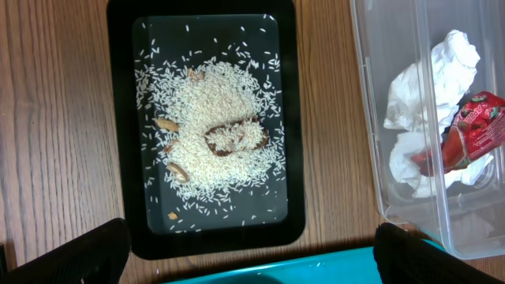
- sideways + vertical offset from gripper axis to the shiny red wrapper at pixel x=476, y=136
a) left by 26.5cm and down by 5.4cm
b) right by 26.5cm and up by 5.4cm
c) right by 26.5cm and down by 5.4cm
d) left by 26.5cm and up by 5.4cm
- c
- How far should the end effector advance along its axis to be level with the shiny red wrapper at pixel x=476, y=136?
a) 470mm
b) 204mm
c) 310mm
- b
